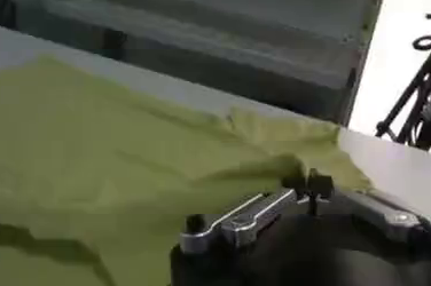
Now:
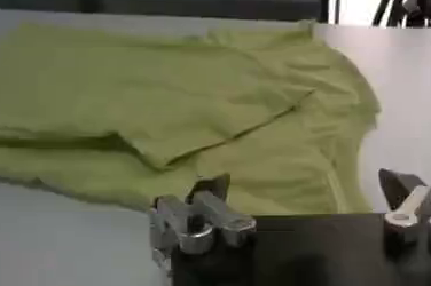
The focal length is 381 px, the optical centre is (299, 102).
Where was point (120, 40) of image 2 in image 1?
[133, 100]
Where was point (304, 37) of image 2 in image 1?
[327, 142]
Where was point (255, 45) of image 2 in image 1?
[273, 140]
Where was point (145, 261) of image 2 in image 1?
out of view
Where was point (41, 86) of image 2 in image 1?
[32, 139]
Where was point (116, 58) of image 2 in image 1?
[123, 122]
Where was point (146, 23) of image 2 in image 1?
[164, 84]
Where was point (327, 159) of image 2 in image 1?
out of view
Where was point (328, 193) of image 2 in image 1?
out of view
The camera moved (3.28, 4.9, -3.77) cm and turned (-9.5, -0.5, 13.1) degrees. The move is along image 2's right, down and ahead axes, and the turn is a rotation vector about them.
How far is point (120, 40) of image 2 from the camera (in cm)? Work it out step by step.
Match in image 1: (133, 100)
Lens distortion: small
Without the rotation = (133, 100) rotated by (9.5, 0.5, -13.1) degrees = (133, 75)
Parallax in y = 75 − 40 = 35 px
Pixels from centre = 75 − 102 = -27 px
Depth = (focal length × move down − pixels from centre × move ahead) / parallax = (381 × 4.9 − (-27) × (-3.77)) / 35 = (1866.9 − 101.79) / 35 = 1765.11 / 35 = 50.4 cm
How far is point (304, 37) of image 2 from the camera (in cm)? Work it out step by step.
Match in image 1: (327, 142)
Lens distortion: small
Without the rotation = (327, 142) rotated by (9.5, 0.5, -13.1) degrees = (331, 71)
Parallax in y = 71 − 37 = 34 px
Pixels from centre = 71 − 102 = -31 px
Depth = (focal length × move down − pixels from centre × move ahead) / parallax = (381 × 4.9 − (-31) × (-3.77)) / 34 = (1866.9 − 116.87) / 34 = 1750.03 / 34 = 51.5 cm
